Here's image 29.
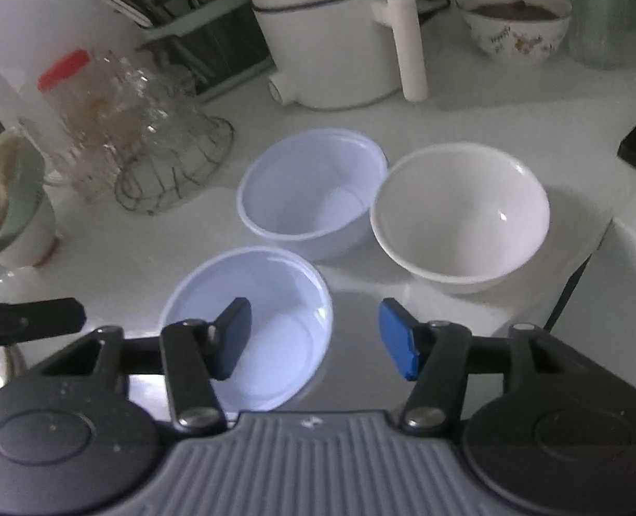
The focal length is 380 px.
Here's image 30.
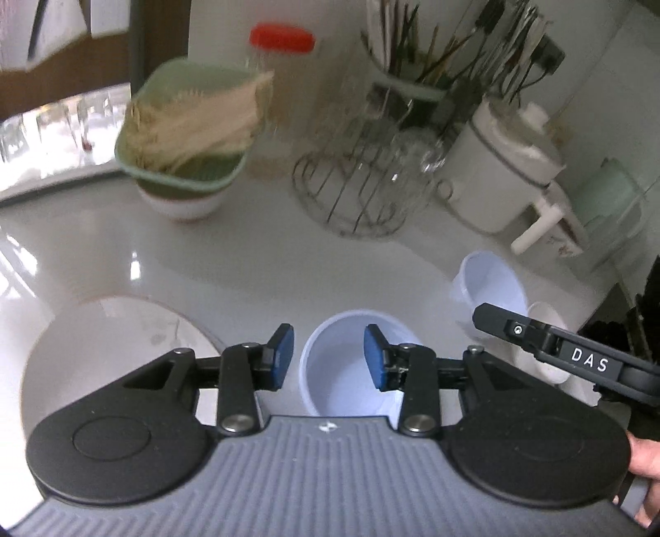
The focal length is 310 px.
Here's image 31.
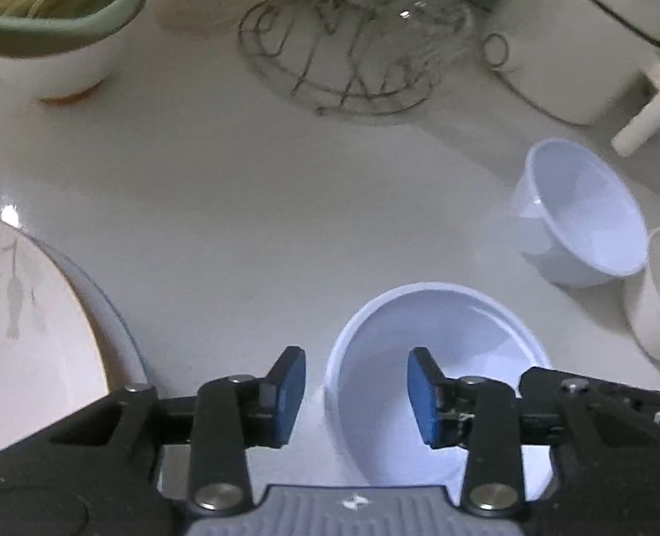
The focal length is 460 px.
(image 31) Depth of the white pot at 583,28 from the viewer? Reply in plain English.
The white pot at 583,28 sits about 32.2 centimeters away.
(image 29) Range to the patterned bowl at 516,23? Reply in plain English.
Around 30.5 centimeters.
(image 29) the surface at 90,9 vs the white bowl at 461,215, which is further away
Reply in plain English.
That's the surface at 90,9.
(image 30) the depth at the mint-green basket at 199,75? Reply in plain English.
I'd estimate 25.1 centimeters.
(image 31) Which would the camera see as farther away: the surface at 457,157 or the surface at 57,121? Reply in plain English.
The surface at 457,157 is more distant.
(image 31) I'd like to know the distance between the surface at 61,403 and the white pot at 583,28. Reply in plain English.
Around 45.6 centimeters.
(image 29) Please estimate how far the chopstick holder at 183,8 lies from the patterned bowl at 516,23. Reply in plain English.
Roughly 41.9 centimeters in a straight line.
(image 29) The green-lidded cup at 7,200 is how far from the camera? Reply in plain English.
The depth is 30.6 centimeters.
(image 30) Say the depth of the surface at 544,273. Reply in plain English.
The camera is 48.7 centimeters from the surface at 544,273.
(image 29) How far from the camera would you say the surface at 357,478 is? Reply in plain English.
That's 4.7 centimeters.
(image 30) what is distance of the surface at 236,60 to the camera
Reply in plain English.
Estimated at 37.5 centimeters.
